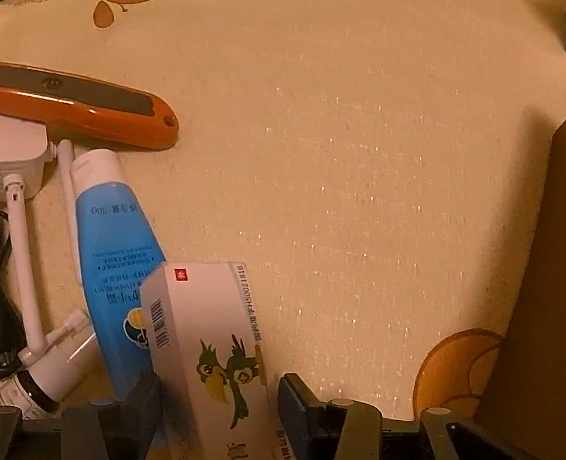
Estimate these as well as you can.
Taking the white medicine box at 210,342 as the closer one, how much farther is the blue tube at 116,248, in millimetres?
Answer:
51 mm.
Is the orange utility knife at 57,105 farther from the camera than the surface at 63,330? Answer yes or no.
Answer:
Yes.
What is the depth value of the small brown spray bottle at 57,372, in millimetres?
Answer:
161 mm.
Estimate, in the real 3D scene, the distance from the surface at 6,133 to the orange utility knife at 57,105. In millimetres, please.
Answer:
31 mm.
i need the depth for the surface at 201,171
In millimetres, please.
Answer:
226 mm.
